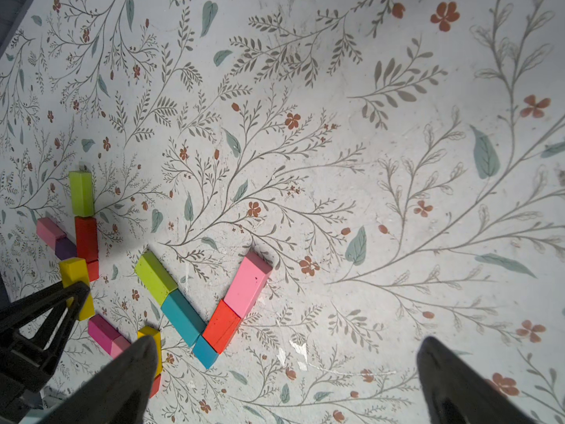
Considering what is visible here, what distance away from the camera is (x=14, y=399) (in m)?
0.227

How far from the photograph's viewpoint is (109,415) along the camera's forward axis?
0.075 m

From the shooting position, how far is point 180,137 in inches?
11.81

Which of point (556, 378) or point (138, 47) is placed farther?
point (138, 47)

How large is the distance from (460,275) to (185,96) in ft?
0.989

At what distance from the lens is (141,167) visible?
0.339 m

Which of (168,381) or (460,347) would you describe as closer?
(460,347)

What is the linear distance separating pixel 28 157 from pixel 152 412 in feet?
1.478

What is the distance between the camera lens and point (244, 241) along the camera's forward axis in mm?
284

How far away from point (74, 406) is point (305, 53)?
23.8 cm

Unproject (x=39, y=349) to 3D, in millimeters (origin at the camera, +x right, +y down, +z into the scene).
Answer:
(-219, 115, 249)

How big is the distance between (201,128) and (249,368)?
0.840 feet

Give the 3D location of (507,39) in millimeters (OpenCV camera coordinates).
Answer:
(143, -102, 159)

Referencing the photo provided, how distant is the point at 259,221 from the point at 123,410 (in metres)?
0.193

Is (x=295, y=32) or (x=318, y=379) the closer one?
(x=295, y=32)

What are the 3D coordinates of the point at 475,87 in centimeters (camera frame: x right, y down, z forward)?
(13.0, -7.8, 17.1)

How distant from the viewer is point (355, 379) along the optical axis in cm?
25.1

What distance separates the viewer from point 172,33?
0.280 metres

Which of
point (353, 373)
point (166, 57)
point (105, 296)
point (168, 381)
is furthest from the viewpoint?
point (105, 296)

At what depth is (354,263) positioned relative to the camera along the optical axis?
0.232 meters

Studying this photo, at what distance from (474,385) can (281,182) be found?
200 mm

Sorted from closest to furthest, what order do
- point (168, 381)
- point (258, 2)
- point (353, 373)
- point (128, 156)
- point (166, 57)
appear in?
point (258, 2), point (353, 373), point (166, 57), point (128, 156), point (168, 381)

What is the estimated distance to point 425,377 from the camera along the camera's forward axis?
0.303 ft
